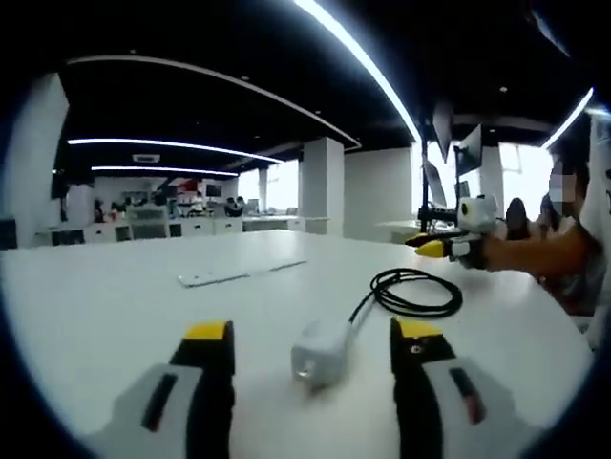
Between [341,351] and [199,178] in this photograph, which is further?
[199,178]

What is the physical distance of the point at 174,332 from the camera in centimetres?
15.6

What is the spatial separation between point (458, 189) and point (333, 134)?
3646 millimetres

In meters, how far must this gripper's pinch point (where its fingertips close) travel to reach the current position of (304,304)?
0.150

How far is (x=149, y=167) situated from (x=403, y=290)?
6749 millimetres

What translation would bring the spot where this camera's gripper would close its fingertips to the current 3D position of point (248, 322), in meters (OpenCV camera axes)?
(-0.067, 0.058, 0.080)

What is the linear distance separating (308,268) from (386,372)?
324mm

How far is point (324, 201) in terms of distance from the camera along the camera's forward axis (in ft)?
14.689

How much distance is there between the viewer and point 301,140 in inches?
184.13

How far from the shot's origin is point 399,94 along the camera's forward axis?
2.346 metres

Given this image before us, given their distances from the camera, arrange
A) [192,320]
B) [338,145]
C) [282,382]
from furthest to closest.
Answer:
1. [338,145]
2. [192,320]
3. [282,382]

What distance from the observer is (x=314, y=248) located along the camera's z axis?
0.681 m

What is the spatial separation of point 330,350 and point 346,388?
39 mm

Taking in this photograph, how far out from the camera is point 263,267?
42.8 cm

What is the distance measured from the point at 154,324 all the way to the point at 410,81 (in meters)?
3.370

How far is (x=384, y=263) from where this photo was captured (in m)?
0.487

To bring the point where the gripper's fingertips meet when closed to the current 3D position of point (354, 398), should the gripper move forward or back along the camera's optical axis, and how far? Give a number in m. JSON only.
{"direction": "back", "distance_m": 0.023}

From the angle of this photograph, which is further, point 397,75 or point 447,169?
point 447,169

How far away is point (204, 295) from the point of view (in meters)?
0.260

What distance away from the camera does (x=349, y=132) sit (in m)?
4.236

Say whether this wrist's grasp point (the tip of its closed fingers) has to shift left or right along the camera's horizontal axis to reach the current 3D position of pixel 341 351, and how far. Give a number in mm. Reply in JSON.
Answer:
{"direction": "right", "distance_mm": 25}

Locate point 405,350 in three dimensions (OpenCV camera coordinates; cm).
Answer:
(4.5, 5.7, 7.3)

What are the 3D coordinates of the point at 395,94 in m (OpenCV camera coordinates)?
(1.226, -1.895, 2.185)

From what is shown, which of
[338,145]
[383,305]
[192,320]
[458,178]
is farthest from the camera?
[338,145]

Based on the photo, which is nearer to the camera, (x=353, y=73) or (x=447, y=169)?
(x=353, y=73)

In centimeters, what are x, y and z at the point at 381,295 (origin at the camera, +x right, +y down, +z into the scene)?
(10.3, 9.5, 26.1)

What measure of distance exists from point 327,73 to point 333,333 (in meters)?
3.127
